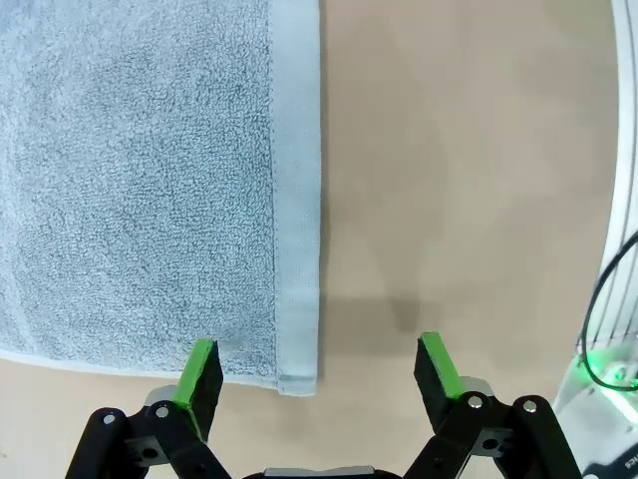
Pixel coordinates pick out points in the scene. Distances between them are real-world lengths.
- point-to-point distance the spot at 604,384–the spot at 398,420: 0.33 m
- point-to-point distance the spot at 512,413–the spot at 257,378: 0.12 m
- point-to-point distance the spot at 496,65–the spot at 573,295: 0.12 m
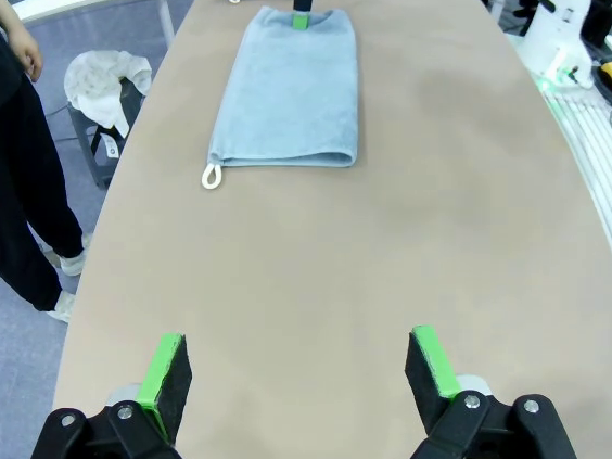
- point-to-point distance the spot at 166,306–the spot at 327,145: 0.25 m
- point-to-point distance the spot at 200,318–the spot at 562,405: 0.35 m
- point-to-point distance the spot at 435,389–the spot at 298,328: 0.24 m
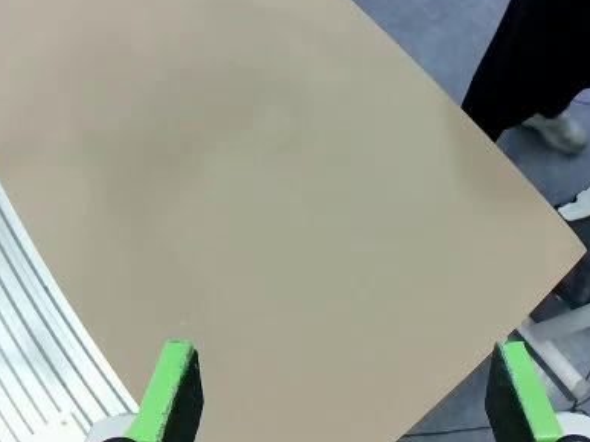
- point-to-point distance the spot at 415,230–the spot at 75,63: 0.56 m
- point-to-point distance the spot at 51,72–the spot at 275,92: 0.35 m
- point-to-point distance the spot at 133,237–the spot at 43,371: 0.28 m
